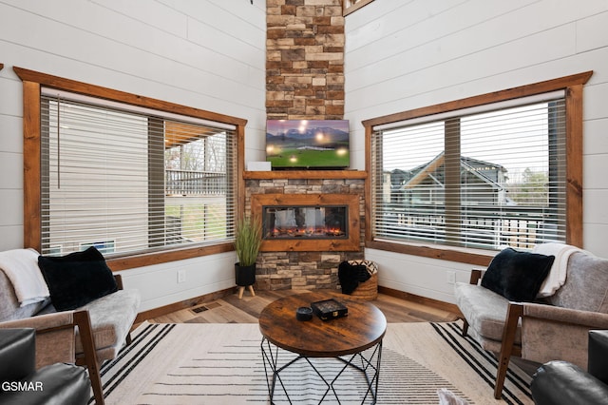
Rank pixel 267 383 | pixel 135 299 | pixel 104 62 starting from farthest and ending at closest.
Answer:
pixel 104 62 → pixel 135 299 → pixel 267 383

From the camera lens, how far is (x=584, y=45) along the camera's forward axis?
2352mm

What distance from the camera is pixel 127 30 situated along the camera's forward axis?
9.04 feet

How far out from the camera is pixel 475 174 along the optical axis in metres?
3.01

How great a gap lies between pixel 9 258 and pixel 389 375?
2695 millimetres

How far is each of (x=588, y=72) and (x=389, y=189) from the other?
2040 millimetres

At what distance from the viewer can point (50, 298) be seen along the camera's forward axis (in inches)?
77.1

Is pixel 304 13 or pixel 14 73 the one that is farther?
pixel 304 13

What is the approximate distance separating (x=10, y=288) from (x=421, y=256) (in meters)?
3.57

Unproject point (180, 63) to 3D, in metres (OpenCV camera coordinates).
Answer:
(-1.37, -1.54, 3.13)

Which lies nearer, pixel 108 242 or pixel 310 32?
pixel 108 242

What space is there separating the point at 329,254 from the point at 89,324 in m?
2.61

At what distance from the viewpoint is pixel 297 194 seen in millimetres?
3686

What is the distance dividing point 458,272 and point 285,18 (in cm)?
389

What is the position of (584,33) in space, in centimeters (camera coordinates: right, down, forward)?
(233, -140, 235)

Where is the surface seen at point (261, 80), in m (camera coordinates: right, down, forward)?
(-0.58, -1.68, 3.89)

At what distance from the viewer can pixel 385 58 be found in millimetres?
3574

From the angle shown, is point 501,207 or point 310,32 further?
point 310,32

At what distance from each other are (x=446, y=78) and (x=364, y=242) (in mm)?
2147

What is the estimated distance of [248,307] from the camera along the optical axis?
3.19 metres

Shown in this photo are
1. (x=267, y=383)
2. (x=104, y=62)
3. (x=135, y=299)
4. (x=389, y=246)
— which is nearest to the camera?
(x=267, y=383)

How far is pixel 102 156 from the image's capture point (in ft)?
8.86

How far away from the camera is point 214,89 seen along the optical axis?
3.44 m
